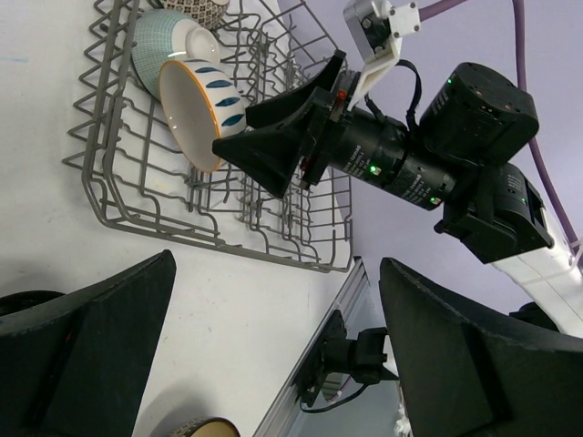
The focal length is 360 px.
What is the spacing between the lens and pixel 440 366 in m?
0.088

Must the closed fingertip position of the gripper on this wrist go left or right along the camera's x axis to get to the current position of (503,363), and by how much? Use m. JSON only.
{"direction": "right", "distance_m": 0.044}

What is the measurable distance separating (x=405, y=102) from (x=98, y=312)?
0.717 m

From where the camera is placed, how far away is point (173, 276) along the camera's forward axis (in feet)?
0.500

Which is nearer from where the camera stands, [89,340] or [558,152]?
[89,340]

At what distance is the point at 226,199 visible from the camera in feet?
1.646

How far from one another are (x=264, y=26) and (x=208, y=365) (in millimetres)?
566

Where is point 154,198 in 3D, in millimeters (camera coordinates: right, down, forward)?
(-152, -26, 397)

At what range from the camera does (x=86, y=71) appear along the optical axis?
35.4 centimetres

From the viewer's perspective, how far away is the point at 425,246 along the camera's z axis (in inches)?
32.14

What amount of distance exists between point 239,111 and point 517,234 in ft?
0.877

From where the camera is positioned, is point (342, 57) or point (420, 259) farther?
point (420, 259)

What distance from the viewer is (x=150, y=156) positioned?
407 mm

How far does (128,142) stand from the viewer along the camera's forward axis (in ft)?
1.264

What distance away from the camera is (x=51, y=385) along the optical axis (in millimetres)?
74

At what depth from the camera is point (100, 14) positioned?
37.4cm

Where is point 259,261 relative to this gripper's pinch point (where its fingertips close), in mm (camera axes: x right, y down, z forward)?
(-43, 46, 408)

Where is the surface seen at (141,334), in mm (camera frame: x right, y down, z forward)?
(-49, 38, 118)

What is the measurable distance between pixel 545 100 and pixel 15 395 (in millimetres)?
753

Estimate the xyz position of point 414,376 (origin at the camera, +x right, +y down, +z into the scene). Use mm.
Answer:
(37, 47, 106)

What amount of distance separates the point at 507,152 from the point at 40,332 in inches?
11.77

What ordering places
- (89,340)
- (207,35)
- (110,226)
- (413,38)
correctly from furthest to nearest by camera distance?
(413,38) → (207,35) → (110,226) → (89,340)

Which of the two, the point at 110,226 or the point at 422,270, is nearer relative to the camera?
the point at 110,226

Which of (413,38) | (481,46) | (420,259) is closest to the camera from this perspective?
(481,46)

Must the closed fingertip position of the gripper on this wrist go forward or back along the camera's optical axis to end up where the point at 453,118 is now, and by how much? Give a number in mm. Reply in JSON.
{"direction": "forward", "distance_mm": 103}

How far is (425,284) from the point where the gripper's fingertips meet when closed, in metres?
0.062

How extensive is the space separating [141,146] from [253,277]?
9.80 inches
